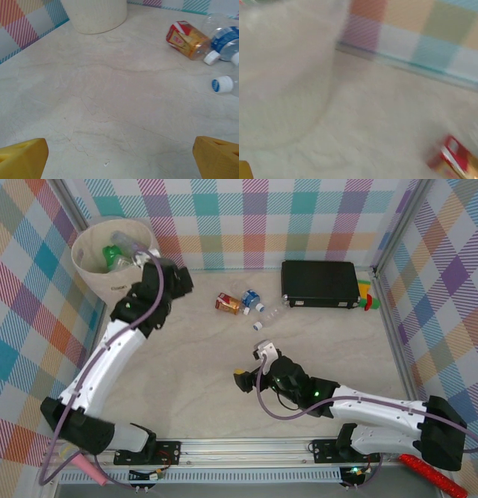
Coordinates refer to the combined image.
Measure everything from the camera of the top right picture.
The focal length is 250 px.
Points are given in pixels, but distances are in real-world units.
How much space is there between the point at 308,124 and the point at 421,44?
0.296 metres

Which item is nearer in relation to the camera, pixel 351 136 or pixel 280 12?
pixel 280 12

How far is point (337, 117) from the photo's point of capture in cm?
47.7

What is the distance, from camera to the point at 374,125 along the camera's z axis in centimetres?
47.6

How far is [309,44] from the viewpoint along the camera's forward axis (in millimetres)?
250

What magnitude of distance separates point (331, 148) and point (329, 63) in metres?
0.165

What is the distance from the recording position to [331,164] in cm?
42.8

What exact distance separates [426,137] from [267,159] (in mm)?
288

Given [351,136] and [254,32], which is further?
[351,136]

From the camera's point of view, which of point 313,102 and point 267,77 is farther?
point 313,102

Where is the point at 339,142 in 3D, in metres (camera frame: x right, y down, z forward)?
(-0.034, 0.096, 0.450)

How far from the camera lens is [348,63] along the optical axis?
1.814ft

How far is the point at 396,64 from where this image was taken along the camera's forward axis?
1.895 feet

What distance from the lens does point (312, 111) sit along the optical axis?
401mm

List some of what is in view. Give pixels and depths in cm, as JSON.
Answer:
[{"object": "bin", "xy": [258, 74], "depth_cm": 24.3}, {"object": "red gold can", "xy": [462, 164], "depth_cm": 38.5}]

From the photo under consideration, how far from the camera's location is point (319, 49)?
10.75 inches

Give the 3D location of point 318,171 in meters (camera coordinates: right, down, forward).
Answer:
(-0.066, 0.136, 0.419)

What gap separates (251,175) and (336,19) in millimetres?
186
